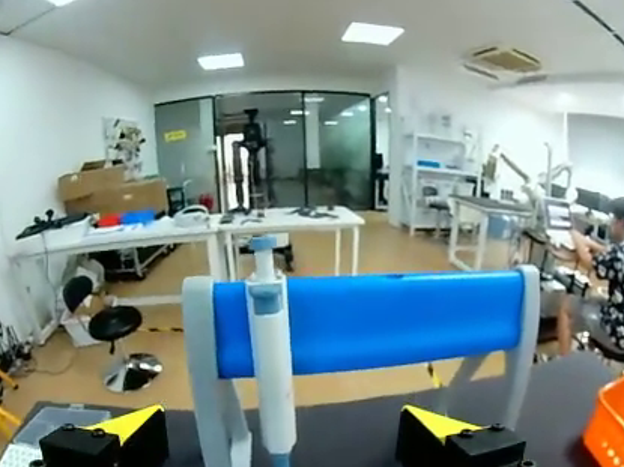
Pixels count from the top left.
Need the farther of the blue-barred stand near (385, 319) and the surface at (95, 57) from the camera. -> surface at (95, 57)
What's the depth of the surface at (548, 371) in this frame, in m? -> 0.46
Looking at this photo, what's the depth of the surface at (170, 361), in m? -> 1.65
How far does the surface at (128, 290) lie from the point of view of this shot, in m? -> 2.59
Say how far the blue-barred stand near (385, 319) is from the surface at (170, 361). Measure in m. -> 1.82
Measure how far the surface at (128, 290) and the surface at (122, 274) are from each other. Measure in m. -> 0.32
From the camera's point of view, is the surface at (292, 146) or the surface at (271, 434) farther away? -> surface at (292, 146)
